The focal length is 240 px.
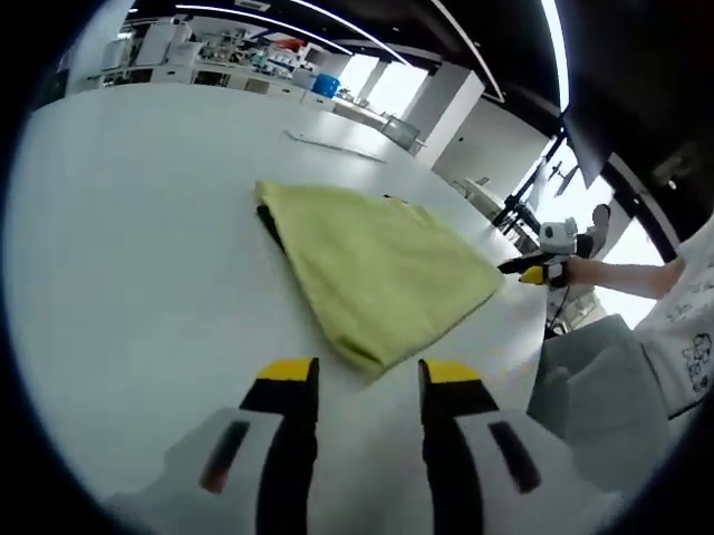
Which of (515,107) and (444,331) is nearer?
(444,331)

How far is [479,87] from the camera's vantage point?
3291 mm

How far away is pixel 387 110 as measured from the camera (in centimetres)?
486.9

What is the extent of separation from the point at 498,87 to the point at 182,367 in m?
5.296

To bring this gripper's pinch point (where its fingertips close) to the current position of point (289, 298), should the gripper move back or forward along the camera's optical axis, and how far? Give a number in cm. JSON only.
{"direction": "forward", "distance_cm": 3.4}

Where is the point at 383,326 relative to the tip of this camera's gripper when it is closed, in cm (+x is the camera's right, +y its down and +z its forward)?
(1.6, 0.0, 5.6)

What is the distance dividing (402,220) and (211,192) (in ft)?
0.876

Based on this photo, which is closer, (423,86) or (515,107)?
(515,107)

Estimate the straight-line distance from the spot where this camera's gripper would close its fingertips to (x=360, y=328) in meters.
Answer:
0.043

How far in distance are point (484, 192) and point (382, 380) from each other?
100.36 inches

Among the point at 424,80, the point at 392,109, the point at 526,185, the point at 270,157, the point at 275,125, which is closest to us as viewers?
the point at 270,157

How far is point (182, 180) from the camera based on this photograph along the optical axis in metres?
0.182

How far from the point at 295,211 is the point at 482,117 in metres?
5.585

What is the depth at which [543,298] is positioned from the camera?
0.525 meters

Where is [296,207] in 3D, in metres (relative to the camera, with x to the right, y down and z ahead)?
(-0.076, -0.058, 0.240)

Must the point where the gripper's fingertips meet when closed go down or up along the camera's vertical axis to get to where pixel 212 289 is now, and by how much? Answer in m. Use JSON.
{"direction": "up", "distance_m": 0.032}

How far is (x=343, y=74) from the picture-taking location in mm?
5269

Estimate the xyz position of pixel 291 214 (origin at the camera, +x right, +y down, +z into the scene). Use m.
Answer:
(-0.076, -0.048, 0.227)

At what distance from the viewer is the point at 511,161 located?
152.82 inches

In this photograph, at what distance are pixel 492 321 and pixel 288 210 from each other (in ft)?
0.939

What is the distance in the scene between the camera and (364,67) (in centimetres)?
491.7

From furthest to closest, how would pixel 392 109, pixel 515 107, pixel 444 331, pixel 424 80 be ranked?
pixel 392 109
pixel 424 80
pixel 515 107
pixel 444 331

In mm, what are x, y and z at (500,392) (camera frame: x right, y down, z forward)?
(136, 133, 183)

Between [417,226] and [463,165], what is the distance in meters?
5.073

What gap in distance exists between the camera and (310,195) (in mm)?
273

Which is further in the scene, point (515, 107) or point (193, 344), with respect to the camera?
point (515, 107)

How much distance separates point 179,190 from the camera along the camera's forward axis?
0.170 m
